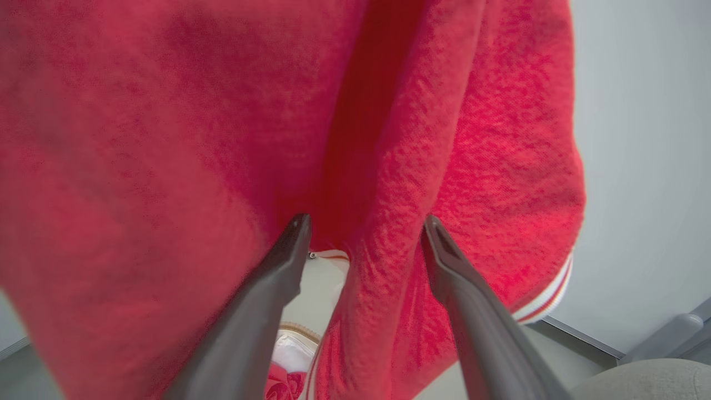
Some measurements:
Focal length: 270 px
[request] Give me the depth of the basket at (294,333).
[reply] 17 in
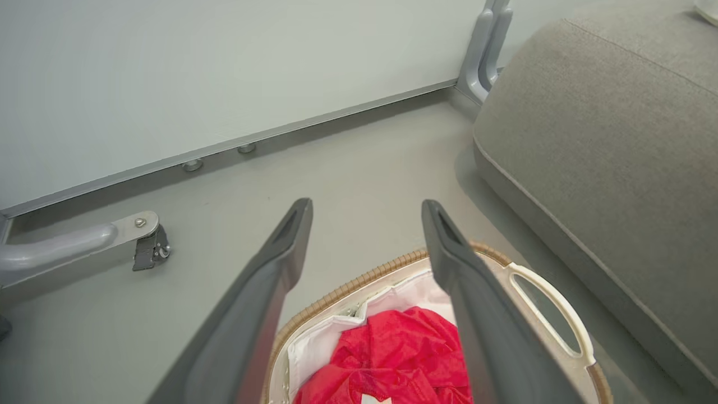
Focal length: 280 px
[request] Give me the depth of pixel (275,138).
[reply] 25 in
